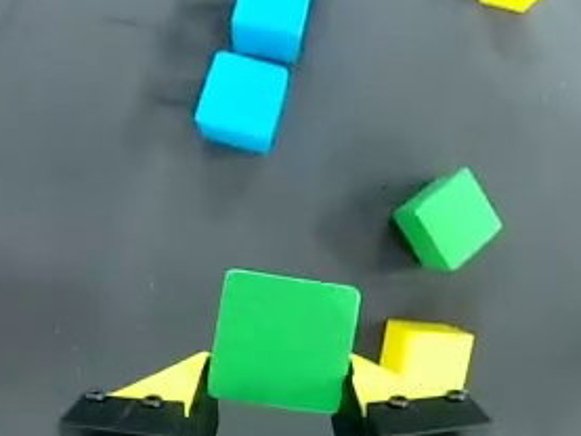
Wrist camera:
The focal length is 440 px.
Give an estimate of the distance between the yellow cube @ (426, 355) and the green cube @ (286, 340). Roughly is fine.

Straight-line distance, the yellow cube @ (426, 355) to the green cube @ (286, 340): 9 cm.

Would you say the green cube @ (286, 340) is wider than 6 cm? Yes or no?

No

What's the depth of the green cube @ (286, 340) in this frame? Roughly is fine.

From the viewpoint of this photo, the green cube @ (286, 340) is 10 cm away.

